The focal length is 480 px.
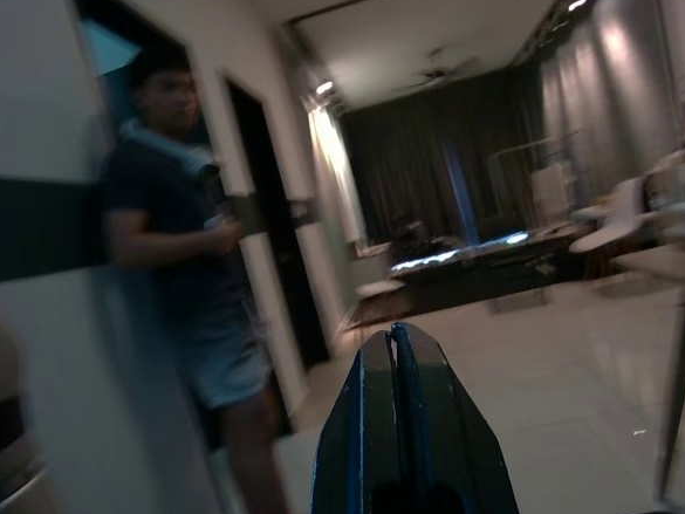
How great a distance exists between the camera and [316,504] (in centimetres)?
6.9

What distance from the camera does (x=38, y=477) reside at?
281 mm

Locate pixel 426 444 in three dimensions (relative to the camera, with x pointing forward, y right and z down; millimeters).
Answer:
(70, 13, 28)

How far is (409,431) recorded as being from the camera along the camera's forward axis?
75 mm

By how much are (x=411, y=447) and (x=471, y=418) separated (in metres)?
0.012

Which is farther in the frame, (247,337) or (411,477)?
(247,337)

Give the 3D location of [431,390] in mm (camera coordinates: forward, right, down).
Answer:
(80, 15, 23)

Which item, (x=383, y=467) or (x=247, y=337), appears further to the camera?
(x=247, y=337)

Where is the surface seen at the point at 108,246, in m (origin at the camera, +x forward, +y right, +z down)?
(1.034, -0.509, -0.023)

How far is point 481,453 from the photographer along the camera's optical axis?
7.1 cm

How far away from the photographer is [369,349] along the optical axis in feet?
0.306

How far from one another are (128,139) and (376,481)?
110.6cm

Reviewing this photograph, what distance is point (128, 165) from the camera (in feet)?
3.217

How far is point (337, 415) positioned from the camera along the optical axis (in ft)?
0.264

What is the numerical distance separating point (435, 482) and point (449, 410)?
0.014 metres

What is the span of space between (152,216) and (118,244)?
0.089 meters

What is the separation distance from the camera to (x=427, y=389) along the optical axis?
0.261 ft

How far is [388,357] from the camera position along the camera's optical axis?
0.297 ft

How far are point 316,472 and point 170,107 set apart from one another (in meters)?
1.156
